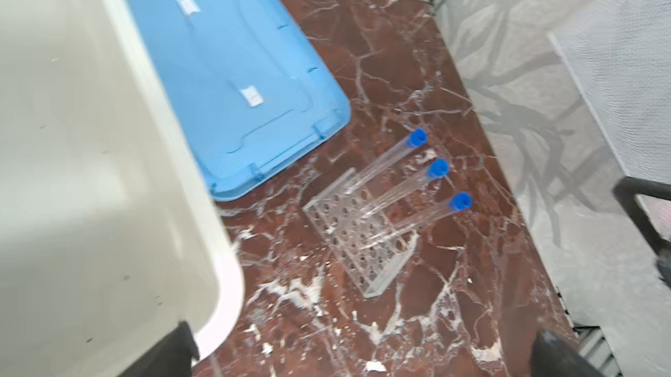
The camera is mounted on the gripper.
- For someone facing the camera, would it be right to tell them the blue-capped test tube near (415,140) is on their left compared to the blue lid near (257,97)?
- Yes
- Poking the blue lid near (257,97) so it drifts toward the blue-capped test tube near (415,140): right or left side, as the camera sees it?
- Left
